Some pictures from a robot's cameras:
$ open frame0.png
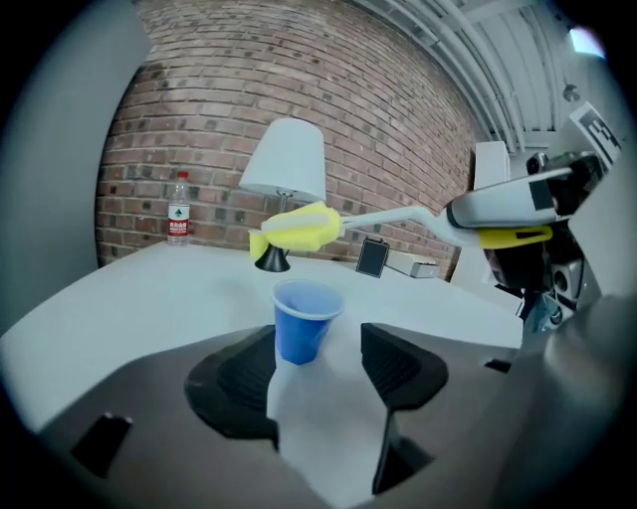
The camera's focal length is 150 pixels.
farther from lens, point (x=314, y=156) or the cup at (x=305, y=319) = point (x=314, y=156)
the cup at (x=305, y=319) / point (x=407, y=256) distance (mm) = 642
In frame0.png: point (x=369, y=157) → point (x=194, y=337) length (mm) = 741
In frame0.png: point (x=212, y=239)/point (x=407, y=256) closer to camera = point (x=212, y=239)
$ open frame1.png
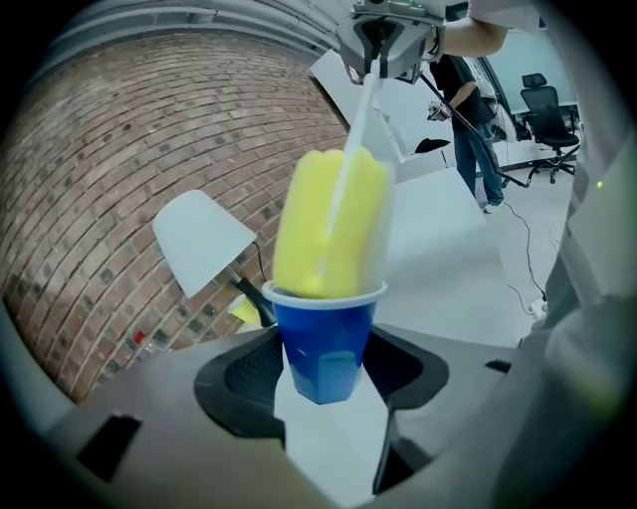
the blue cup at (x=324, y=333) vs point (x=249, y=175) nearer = blue cup at (x=324, y=333)
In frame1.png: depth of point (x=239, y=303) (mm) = 399
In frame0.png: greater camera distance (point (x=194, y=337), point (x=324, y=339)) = point (x=324, y=339)
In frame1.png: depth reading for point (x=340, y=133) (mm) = 1046
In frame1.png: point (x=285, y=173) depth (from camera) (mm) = 641
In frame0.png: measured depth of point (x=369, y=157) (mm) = 552
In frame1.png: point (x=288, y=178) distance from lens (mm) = 648
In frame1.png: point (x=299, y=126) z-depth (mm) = 730
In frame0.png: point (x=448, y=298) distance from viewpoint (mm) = 401
